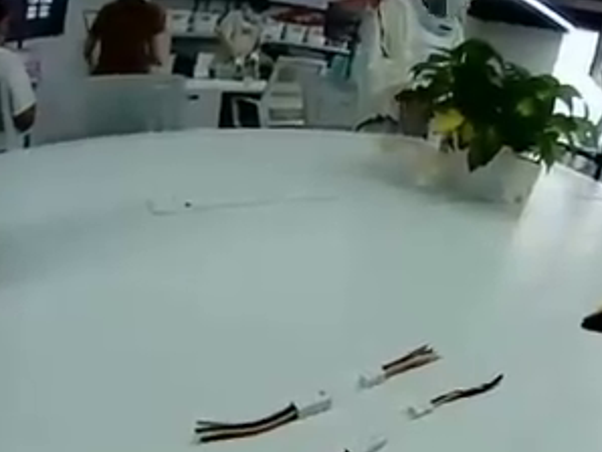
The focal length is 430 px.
Estimate the camera's range to the spot at pixel x=186, y=259.
~44.6 centimetres
Next: the spot at pixel x=47, y=279 or the spot at pixel x=403, y=426, which is closer to the camera?
The spot at pixel x=403, y=426
How far apart, point to point, are the spot at pixel x=47, y=279 and the spot at pixel x=164, y=394?
~22.0 centimetres
Guess how far the spot at pixel x=566, y=263 is from the lens.
~55.9 centimetres
Which of these two is further from the camera: the spot at pixel x=164, y=394, the spot at pixel x=457, y=107?
The spot at pixel x=457, y=107
Estimate the camera's range to the spot at pixel x=194, y=33.
~541.7 centimetres
